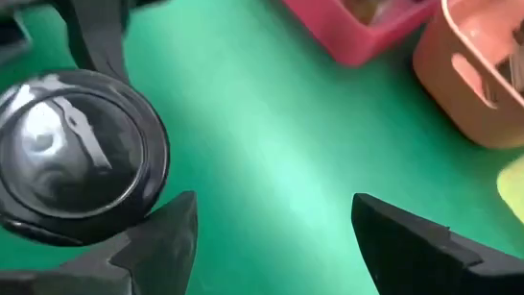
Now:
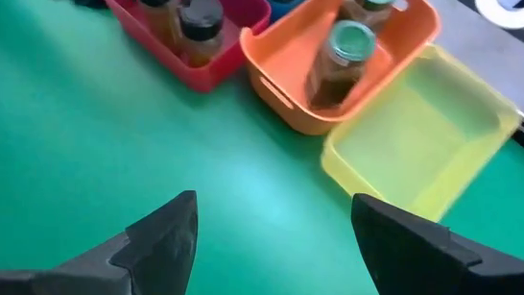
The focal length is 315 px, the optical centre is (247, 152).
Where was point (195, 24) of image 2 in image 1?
out of view
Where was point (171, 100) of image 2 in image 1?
[304, 70]
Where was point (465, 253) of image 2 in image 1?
on the gripper
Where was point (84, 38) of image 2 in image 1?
out of view
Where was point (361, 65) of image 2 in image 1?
out of view
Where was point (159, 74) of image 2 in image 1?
[292, 35]
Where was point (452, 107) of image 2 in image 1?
out of view
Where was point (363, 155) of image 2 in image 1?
out of view
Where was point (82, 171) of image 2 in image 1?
[185, 140]
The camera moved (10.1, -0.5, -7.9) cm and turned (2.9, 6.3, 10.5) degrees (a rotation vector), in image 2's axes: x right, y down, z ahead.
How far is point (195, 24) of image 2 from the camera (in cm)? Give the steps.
Same point in image 1: out of view, so can't triangulate
Depth by eye ≈ 30.0 cm
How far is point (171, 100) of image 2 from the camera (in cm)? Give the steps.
Same point in image 1: (304, 70)
Lens distortion: small
With the camera's turn undone = (304, 70) rotated by (-2.9, -6.3, -10.5) degrees = (254, 82)
Shift in x = 254 − 171 = 83 px
Pixels from centre = 254 − 247 = 7 px
Depth = (focal length × move right − pixels from centre × move ahead) / shift = (315 × 10.1 − 7 × (-7.9)) / 83 = (3181.5 − (-55.3)) / 83 = 3236.8 / 83 = 39.0 cm
